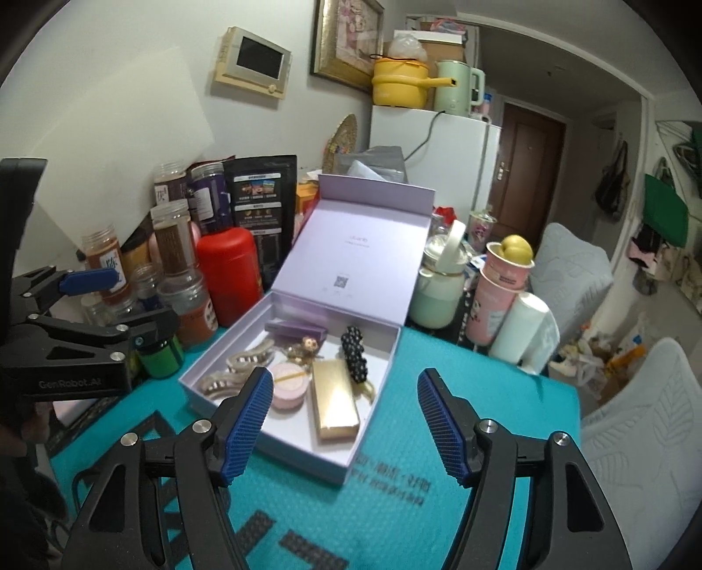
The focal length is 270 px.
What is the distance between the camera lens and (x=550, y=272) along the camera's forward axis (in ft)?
2.052

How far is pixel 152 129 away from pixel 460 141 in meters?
0.951

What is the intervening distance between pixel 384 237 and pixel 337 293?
128mm

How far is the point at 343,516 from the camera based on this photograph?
21.1 cm

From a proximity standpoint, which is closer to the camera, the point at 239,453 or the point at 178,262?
the point at 239,453

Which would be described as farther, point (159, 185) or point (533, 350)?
point (533, 350)

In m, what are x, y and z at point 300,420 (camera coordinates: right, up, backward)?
(-0.056, -0.150, -0.307)

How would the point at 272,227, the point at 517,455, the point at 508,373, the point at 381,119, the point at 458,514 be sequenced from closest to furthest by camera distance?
the point at 517,455 → the point at 458,514 → the point at 508,373 → the point at 272,227 → the point at 381,119

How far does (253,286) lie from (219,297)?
0.200ft

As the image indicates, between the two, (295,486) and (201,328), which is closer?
(295,486)

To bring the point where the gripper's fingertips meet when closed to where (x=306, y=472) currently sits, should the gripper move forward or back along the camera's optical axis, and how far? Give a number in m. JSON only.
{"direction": "forward", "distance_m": 0.124}

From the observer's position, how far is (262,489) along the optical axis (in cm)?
22.8

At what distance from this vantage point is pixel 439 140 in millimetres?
841

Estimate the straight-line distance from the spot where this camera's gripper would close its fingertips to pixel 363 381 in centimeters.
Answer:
21.6

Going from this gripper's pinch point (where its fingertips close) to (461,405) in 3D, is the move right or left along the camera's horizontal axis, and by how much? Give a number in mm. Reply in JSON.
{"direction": "right", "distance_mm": 42}

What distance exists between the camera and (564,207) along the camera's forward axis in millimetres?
2301

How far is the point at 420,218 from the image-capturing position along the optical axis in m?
0.460

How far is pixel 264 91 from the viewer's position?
496mm

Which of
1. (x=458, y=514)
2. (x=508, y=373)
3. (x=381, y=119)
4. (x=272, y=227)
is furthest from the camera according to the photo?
(x=381, y=119)

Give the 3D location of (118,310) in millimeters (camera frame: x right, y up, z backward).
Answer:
(-344, -17, -303)

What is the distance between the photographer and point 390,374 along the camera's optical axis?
0.378 meters

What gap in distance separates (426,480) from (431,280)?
11.79 inches

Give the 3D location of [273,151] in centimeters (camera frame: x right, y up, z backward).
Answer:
(-20.0, 41.0, -64.9)

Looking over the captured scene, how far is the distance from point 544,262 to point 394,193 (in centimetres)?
58.2

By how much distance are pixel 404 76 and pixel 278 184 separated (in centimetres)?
74.2

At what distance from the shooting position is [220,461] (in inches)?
2.54

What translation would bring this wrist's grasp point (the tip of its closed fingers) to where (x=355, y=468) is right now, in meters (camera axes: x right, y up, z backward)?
(0.010, -0.154, -0.132)
